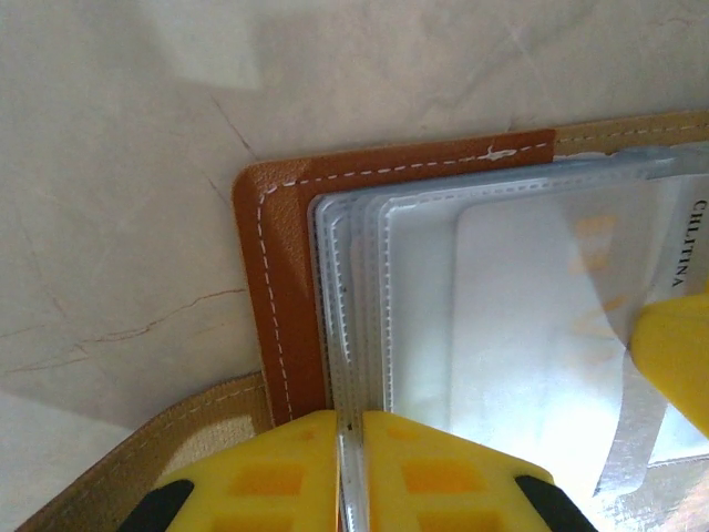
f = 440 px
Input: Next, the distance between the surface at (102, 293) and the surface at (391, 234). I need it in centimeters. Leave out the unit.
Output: 4.9
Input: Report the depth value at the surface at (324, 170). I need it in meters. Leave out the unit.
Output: 0.071
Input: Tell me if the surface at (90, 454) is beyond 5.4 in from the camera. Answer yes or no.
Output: No.
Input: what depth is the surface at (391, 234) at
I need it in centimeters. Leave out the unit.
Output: 7.3
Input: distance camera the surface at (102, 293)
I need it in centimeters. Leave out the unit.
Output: 7.2
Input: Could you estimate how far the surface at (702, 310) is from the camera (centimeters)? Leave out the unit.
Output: 7.7
